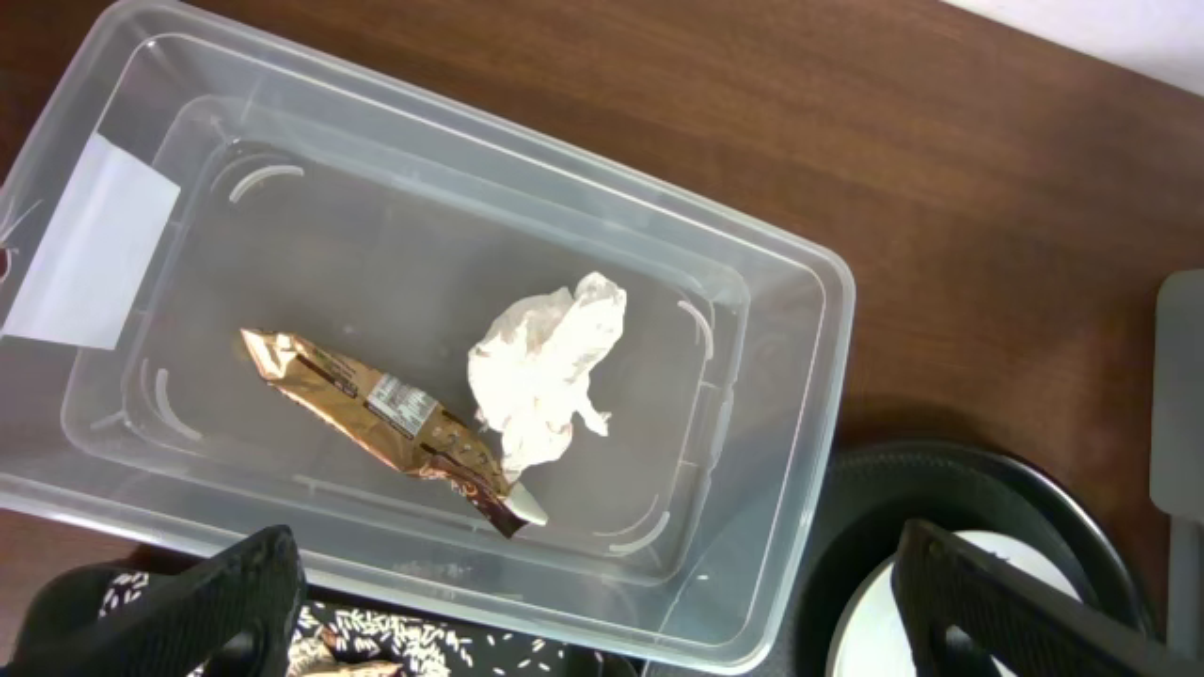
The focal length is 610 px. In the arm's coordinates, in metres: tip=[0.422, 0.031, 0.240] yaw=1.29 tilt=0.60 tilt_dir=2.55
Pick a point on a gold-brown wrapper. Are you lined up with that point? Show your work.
Gold-brown wrapper: pixel (386, 414)
Where the gripper would land, going straight down: (513, 452)
Gap right in the picture ≈ -0.061 m
Gap up in the picture ≈ 0.018 m
Picture right, in the arm's axes = (cos(yaw), sin(yaw)) = (cos(1.29), sin(1.29)) = (0.277, 0.961)
Picture up, in the arm's axes = (-sin(yaw), cos(yaw)) = (-0.961, 0.277)
Move = gap right × picture right + gap up × picture up = -0.061 × (0.277, 0.961) + 0.018 × (-0.961, 0.277) = (-0.034, -0.054) m
Target = tip + move = (0.422, 0.031) + (-0.034, -0.054) = (0.388, -0.023) m
Distance to move = √((-0.034)² + (-0.054)²) = 0.064 m
Lined up (within 0.02 m)? 0.064 ≥ 0.02, so no
